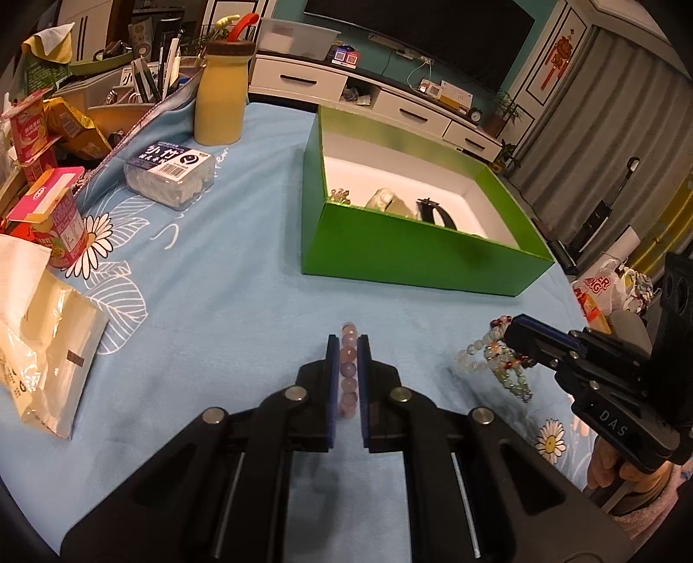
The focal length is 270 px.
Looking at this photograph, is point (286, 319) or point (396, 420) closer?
point (396, 420)

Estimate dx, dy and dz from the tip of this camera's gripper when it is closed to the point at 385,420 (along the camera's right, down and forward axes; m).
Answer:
(0.012, 0.009, -0.060)

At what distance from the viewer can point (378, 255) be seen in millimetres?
198

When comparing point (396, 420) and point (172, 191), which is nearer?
point (396, 420)

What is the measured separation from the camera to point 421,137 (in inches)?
12.52

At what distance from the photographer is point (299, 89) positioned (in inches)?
54.24

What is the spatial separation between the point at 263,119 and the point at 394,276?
0.328m

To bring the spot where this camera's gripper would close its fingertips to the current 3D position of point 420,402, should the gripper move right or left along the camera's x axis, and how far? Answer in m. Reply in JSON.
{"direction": "right", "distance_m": 0.024}

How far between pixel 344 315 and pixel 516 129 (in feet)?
9.193

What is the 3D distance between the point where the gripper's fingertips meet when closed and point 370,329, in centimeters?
6.9

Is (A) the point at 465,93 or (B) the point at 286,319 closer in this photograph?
(B) the point at 286,319

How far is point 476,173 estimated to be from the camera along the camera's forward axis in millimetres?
368

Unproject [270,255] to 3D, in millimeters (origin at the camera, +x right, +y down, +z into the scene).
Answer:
(-60, -15, 207)

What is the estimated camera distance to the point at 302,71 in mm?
1272

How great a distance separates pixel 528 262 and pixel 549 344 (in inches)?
5.45

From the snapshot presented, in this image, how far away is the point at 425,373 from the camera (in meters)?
0.187

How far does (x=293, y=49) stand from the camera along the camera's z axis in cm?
116.1

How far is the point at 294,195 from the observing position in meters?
0.261

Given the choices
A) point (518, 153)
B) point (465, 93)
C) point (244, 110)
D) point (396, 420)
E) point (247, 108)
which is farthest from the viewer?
point (518, 153)

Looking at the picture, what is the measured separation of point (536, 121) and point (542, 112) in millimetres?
134

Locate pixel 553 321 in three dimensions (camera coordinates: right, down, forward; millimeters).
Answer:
(305, 68, 300)

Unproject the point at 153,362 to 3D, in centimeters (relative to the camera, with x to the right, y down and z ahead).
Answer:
(-11.8, 5.4, 12.6)

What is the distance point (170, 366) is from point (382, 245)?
0.540 feet

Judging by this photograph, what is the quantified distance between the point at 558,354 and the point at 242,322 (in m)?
0.200

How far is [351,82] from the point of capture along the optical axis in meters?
1.459

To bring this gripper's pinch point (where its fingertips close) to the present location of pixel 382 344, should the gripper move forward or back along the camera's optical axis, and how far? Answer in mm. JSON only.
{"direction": "forward", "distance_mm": 61}

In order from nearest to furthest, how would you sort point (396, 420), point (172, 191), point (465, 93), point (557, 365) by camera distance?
1. point (396, 420)
2. point (557, 365)
3. point (172, 191)
4. point (465, 93)
